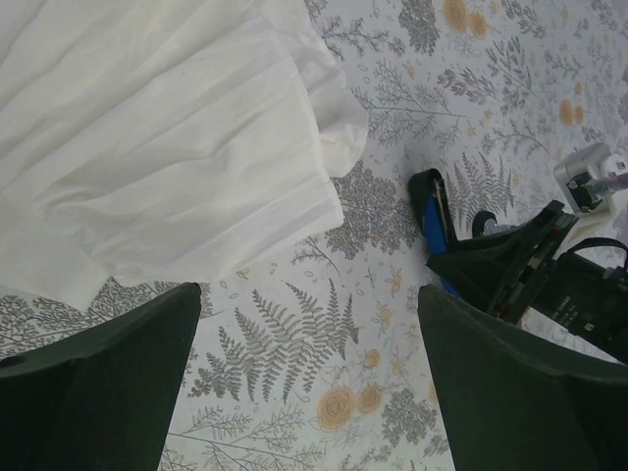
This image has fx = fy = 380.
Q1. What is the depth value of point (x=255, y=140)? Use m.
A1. That's 0.252 meters.

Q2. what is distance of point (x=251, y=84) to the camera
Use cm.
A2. About 24.0 centimeters from the camera.

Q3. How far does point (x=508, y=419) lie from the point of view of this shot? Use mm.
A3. 79 millimeters or so.

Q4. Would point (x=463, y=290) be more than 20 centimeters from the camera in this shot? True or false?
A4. true

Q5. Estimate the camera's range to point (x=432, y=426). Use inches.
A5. It's about 16.6 inches away.

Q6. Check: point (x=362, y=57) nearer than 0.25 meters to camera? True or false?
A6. false

